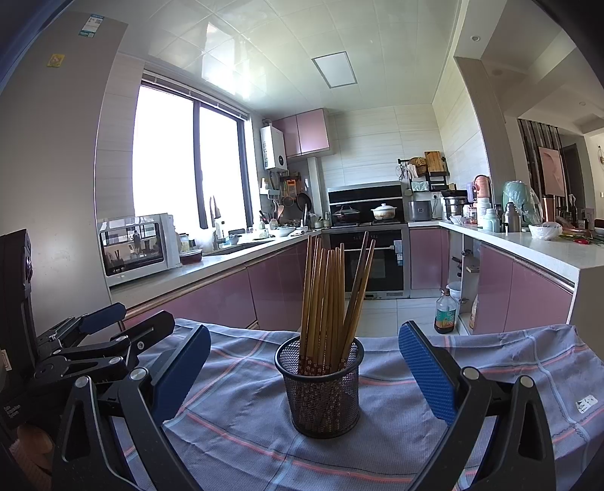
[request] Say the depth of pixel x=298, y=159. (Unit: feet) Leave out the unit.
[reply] 9.1
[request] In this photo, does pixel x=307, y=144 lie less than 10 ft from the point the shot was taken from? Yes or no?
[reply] yes
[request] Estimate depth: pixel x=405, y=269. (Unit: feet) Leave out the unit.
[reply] 7.2
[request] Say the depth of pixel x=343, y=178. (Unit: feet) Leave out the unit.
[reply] 9.0
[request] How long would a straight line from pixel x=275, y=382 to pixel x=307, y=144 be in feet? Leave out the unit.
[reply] 9.0
